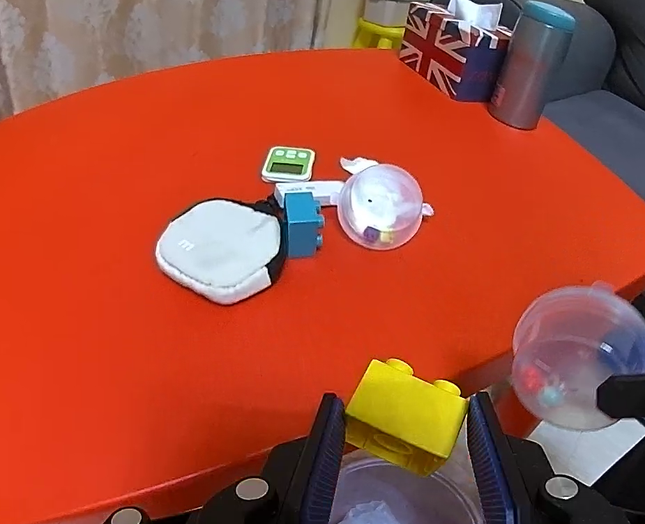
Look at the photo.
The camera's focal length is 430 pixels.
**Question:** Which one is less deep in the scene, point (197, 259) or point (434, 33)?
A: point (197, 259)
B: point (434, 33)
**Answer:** A

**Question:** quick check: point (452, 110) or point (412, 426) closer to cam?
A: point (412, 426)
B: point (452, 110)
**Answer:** A

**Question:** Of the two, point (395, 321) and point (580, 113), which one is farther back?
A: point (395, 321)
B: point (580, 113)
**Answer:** B

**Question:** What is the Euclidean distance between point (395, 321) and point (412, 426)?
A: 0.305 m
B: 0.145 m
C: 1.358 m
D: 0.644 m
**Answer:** B

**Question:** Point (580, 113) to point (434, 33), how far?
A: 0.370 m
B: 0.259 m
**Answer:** A

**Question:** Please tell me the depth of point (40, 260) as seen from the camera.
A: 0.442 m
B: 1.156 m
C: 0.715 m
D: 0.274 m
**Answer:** D

